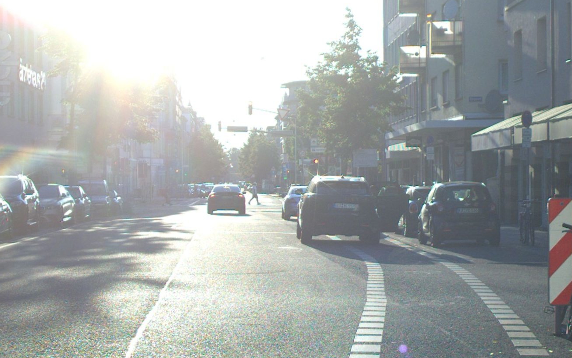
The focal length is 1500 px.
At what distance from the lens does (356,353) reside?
1288cm

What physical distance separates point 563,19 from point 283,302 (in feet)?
93.4

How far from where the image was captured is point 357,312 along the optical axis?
1692 centimetres

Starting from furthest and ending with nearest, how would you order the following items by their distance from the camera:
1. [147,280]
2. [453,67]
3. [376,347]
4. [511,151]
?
[453,67], [511,151], [147,280], [376,347]

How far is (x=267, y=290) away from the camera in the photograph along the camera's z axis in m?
20.5

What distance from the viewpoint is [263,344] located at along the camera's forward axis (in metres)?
13.4

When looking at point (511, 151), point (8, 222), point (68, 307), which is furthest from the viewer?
point (511, 151)

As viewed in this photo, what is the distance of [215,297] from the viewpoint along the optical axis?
1921 cm

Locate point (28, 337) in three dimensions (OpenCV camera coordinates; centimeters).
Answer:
(-241, 147, 1399)

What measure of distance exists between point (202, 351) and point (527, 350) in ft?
9.82

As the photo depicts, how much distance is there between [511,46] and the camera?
61.3m

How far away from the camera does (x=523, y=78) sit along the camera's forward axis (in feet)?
169

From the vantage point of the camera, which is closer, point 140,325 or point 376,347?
point 376,347

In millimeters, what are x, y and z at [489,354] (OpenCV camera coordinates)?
(1777, 1525, 13052)

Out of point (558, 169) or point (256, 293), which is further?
point (558, 169)

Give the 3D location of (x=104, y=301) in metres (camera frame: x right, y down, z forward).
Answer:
(-2.22, 1.49, 18.35)

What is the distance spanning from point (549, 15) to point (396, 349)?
34.9 meters

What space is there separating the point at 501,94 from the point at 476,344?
1906 inches

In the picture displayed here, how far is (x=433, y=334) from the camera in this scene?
14.6 m

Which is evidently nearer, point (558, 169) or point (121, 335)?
point (121, 335)

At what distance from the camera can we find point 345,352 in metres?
13.0

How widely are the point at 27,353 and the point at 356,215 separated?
76.5 feet

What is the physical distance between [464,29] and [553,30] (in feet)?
50.7
